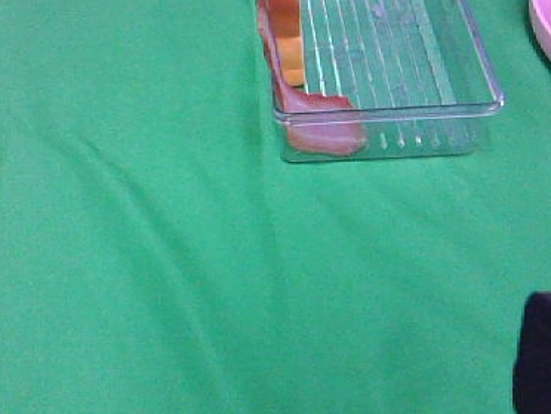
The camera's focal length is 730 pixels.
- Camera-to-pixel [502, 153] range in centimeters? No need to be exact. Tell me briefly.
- Around 47 centimeters.
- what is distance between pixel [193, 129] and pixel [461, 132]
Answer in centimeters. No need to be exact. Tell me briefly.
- It's about 17 centimeters.
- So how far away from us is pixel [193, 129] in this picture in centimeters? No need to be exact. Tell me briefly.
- 47 centimeters or so.
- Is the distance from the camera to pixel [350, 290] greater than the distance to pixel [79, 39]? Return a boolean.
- False
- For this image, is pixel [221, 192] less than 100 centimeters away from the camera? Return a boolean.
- True
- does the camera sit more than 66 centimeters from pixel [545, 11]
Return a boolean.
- False
